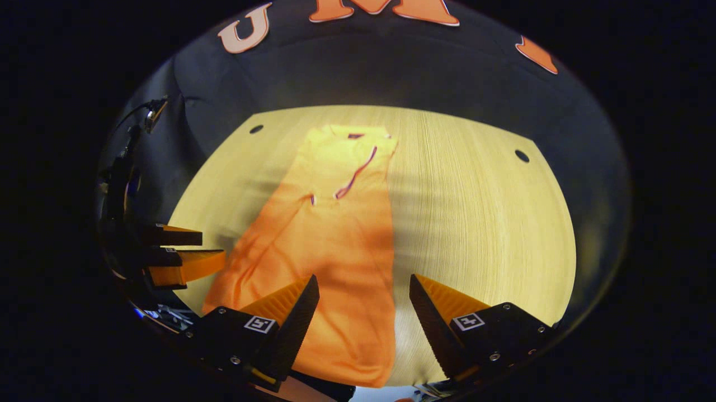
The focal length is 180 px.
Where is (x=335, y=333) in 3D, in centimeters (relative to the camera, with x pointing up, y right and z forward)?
(-19.6, -3.2, 18.3)

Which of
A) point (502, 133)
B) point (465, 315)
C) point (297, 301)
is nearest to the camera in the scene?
point (465, 315)

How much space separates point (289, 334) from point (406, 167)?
0.34 m

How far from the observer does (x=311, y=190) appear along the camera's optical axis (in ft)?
1.03

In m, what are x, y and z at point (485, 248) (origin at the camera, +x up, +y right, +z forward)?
(-0.077, 0.202, 0.227)

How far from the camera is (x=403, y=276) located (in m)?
0.23

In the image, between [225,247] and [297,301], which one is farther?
[225,247]

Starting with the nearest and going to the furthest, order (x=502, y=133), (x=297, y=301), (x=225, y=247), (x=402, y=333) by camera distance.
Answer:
(x=297, y=301) < (x=402, y=333) < (x=225, y=247) < (x=502, y=133)

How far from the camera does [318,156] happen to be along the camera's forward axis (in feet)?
1.21

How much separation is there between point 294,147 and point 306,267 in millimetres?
325

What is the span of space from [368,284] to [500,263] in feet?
0.71

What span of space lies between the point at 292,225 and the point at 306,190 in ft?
0.26

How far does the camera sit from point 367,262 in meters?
0.24

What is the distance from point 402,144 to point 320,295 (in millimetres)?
375

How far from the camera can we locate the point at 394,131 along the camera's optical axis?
41.7cm

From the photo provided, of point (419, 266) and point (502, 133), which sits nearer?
point (419, 266)

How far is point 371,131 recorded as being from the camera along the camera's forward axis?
1.359 feet

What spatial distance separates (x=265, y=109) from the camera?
56.9 cm

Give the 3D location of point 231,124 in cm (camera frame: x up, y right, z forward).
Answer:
(43.6, -59.8, 60.1)

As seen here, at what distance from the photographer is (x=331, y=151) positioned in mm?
371

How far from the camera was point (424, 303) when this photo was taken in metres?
0.10

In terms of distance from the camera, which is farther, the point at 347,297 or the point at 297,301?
the point at 347,297

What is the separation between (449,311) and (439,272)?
0.516 ft
